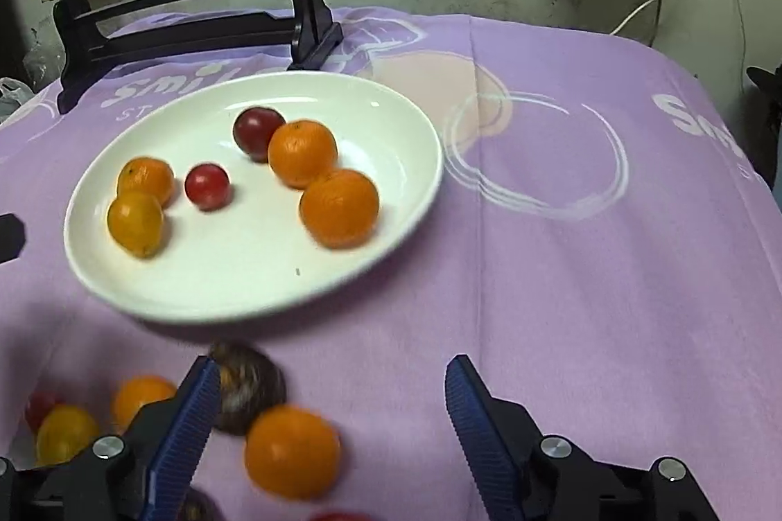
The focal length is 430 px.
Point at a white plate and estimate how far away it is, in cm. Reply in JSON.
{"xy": [387, 127], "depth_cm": 29.4}
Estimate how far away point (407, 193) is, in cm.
24.8
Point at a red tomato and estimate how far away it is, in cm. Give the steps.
Pixel: (208, 186)
Edges: (199, 165), (216, 210)
Apparent span = √((216 − 199)² + (210 − 165)²) = 48 px
True span ≈ 3.1 cm
Distance = focal length × true span / apparent span = 430 × 3.1 / 48 = 27.8 cm
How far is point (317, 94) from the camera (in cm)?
33.6
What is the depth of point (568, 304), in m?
0.195
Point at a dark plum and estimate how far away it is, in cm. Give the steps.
Pixel: (257, 131)
Edges: (245, 154), (266, 107)
Apparent span = √((266 − 245)² + (154 − 107)²) = 51 px
True span ≈ 3.6 cm
Distance = focal length × true span / apparent span = 430 × 3.6 / 51 = 30.4 cm
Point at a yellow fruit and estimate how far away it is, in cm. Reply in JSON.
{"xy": [66, 433], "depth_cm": 15.0}
